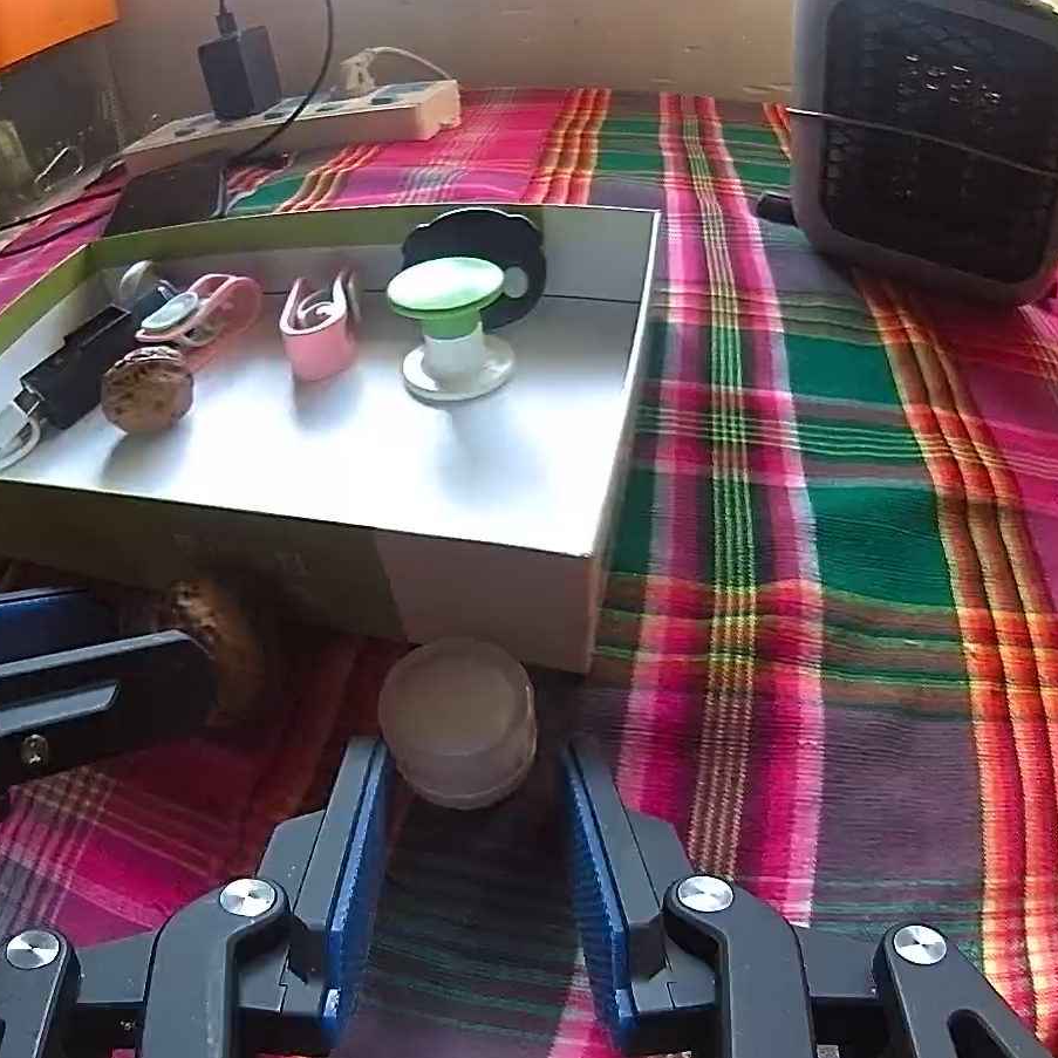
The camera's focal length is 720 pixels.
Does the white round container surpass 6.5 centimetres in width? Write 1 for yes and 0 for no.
0
